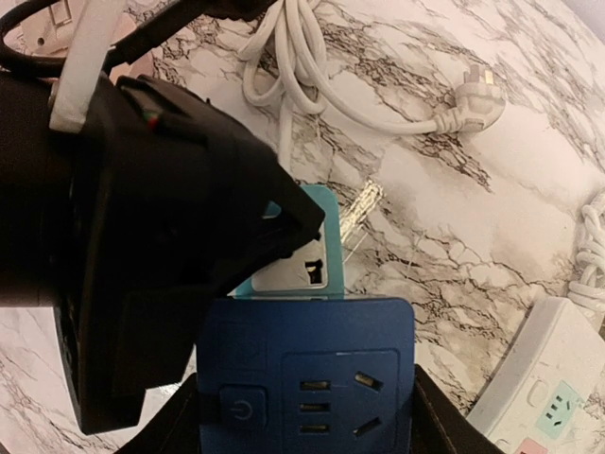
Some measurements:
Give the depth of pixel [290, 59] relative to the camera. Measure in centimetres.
17.0 centimetres
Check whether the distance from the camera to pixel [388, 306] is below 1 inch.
No
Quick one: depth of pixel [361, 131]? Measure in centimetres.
19.0 centimetres
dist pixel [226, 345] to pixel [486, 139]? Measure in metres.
0.209 metres
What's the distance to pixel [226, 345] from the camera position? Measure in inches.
3.1 inches
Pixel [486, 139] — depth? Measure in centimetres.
19.4 centimetres
